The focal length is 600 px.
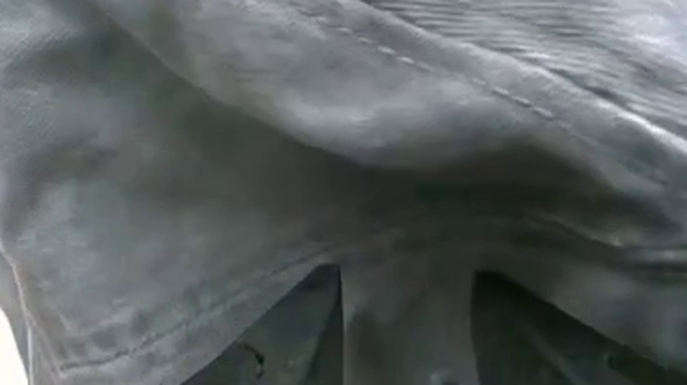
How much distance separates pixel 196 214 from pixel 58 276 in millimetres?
28

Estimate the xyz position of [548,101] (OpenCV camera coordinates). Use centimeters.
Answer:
(2.6, -1.2, 7.7)

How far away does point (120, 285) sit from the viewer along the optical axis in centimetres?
11.2

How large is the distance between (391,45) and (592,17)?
0.027 metres

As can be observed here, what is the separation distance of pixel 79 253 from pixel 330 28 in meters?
0.065

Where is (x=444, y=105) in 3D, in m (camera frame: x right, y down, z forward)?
(0.013, -0.012, 0.080)

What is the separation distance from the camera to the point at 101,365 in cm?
11.1

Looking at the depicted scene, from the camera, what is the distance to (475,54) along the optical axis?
0.080 m

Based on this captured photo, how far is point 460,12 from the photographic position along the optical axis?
0.081 metres

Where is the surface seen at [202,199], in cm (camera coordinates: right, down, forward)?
(-2.6, 0.1, 11.0)

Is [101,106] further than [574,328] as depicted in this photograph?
Yes

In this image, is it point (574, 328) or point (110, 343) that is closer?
point (574, 328)

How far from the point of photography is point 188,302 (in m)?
0.110

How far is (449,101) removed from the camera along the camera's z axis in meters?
0.080

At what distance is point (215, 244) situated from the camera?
0.110 m

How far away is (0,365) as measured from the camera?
35.7 centimetres

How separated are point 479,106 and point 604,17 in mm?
20

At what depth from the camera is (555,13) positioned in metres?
0.079

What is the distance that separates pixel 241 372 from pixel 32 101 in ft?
0.236
